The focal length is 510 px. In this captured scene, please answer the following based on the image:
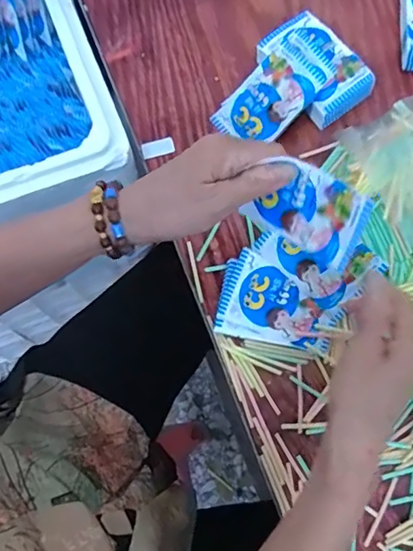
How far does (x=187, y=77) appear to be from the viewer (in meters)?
0.564

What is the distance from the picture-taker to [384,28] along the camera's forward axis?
56.9 centimetres

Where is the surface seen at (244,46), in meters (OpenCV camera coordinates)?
(0.043, -0.247, 0.582)

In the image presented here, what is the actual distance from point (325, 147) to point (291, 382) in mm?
237

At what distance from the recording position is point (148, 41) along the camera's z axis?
58.2 cm

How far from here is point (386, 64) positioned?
55.5 cm

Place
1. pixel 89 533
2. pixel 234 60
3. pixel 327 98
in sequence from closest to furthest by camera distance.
1. pixel 89 533
2. pixel 327 98
3. pixel 234 60

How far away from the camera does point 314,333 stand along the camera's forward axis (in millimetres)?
455

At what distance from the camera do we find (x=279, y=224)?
394mm

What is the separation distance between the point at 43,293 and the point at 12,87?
0.343 meters

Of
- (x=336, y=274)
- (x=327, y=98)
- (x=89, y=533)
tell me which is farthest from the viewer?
(x=327, y=98)

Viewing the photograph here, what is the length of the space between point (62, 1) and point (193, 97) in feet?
0.560

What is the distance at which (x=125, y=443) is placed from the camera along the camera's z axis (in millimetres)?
525

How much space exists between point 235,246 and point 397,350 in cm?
20.0

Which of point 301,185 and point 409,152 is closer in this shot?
point 301,185

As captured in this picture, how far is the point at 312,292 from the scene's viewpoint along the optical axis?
463 millimetres

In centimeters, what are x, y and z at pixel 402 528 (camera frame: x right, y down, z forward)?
(16.4, 21.2, 40.1)

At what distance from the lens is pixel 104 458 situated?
472 millimetres

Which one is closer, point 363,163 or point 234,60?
point 363,163

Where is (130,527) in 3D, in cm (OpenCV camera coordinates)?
(-6.4, 21.3, 41.5)

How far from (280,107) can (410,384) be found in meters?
0.303

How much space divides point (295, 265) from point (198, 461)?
2.220 feet

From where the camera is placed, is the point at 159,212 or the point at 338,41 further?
the point at 338,41
